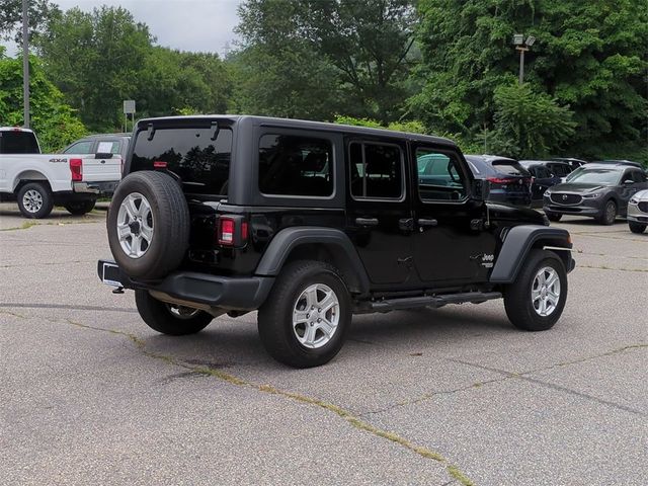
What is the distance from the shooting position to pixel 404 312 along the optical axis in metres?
8.16

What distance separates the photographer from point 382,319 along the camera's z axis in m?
7.73

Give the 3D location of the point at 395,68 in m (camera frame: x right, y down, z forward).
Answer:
(5.36, -13.11, 57.12)

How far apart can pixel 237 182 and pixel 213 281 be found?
71cm

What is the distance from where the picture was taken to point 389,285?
20.6ft

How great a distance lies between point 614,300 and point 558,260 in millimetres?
2109

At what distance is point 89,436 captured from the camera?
421 cm

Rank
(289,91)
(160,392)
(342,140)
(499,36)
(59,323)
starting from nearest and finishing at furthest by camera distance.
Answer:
1. (160,392)
2. (342,140)
3. (59,323)
4. (499,36)
5. (289,91)

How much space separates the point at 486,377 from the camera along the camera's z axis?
222 inches

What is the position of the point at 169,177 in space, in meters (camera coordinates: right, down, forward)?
(-1.12, -0.48, 5.54)

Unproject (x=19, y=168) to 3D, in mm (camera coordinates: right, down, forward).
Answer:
(-6804, -1664, 17016)

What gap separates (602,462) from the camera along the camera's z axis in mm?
4066

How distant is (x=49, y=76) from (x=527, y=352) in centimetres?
6395

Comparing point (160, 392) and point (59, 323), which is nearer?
point (160, 392)

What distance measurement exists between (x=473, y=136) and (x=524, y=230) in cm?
3040

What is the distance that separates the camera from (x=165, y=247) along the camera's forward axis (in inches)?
208

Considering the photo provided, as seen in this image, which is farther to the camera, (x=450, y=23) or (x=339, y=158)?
(x=450, y=23)

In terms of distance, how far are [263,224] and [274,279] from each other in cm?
40

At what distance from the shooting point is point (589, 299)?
919 cm

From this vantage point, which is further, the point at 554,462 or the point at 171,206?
the point at 171,206

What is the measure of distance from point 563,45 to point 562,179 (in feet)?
44.2

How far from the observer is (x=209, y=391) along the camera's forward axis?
509 centimetres

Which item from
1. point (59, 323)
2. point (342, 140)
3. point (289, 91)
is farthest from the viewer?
point (289, 91)
